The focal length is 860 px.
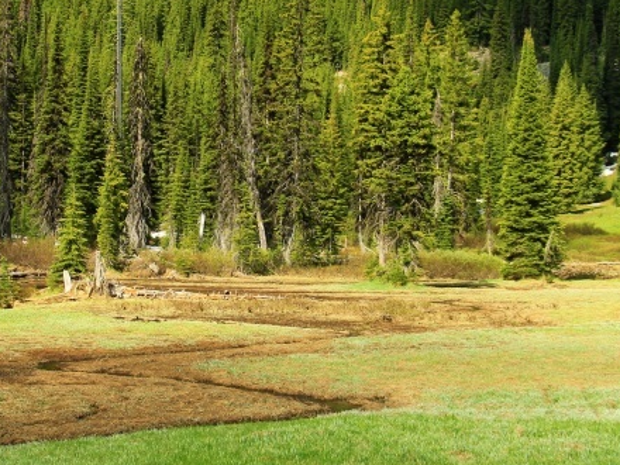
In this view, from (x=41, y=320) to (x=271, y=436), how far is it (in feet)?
73.9

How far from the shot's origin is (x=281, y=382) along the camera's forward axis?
26906mm

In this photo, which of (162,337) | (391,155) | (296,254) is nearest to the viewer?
(162,337)

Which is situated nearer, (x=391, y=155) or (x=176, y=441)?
(x=176, y=441)

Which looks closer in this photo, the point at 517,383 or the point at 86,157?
the point at 517,383

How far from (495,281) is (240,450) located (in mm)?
51350

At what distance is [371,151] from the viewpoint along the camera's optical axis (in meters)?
66.1

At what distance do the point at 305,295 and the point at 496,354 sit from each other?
945 inches

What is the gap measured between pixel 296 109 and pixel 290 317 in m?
37.1

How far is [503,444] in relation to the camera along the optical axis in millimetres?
16620

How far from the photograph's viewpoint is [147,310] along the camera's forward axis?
146ft

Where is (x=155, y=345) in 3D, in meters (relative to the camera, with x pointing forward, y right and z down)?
(33.42, -5.95, 4.36)

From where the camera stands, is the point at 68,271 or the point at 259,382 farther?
the point at 68,271

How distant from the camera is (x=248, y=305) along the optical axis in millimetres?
48006

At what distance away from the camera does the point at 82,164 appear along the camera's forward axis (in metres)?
68.9

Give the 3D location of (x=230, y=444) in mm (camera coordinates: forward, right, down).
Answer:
(17464, -1595, 4235)

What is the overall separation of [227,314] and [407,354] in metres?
14.8

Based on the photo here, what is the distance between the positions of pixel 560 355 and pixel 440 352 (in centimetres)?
417

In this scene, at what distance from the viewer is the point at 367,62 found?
64.7 metres

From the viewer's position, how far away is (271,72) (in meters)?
79.2

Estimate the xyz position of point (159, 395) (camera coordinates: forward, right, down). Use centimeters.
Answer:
(2475, -427, 462)

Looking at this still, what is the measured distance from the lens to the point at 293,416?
2239cm

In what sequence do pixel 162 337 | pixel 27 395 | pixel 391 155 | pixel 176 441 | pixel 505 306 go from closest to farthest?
1. pixel 176 441
2. pixel 27 395
3. pixel 162 337
4. pixel 505 306
5. pixel 391 155
